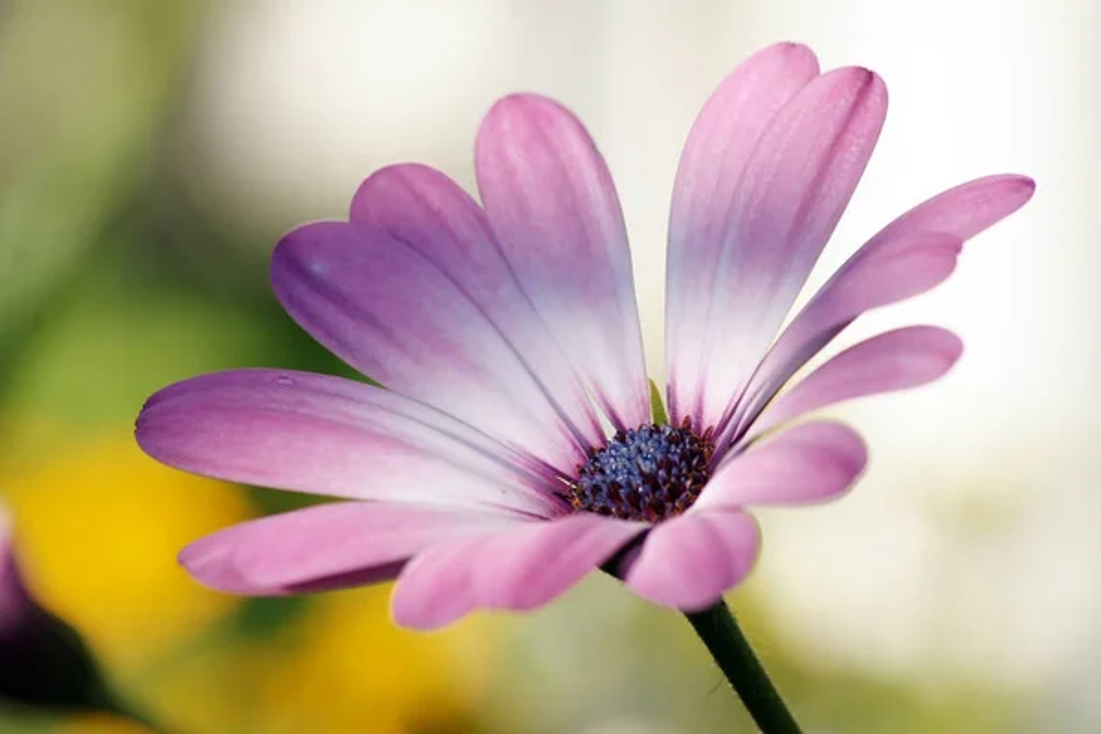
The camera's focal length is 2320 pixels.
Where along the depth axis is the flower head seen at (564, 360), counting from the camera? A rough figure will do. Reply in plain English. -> Maybe 0.17 m.
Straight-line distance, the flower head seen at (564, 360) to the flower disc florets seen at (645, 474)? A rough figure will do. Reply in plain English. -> About 0.01 m apart.
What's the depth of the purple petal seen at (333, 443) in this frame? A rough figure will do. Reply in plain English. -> Somewhere near 0.15 m.
